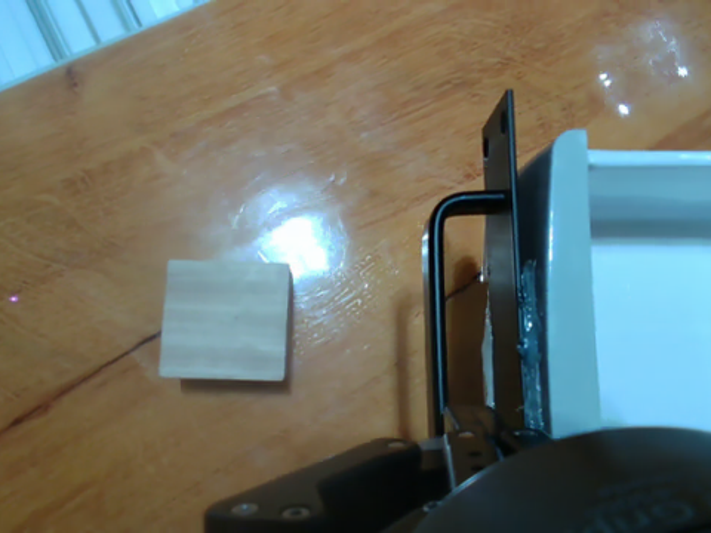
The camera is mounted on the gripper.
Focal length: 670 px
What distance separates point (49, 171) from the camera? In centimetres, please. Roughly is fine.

39 centimetres

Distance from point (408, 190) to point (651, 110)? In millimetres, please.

162 millimetres

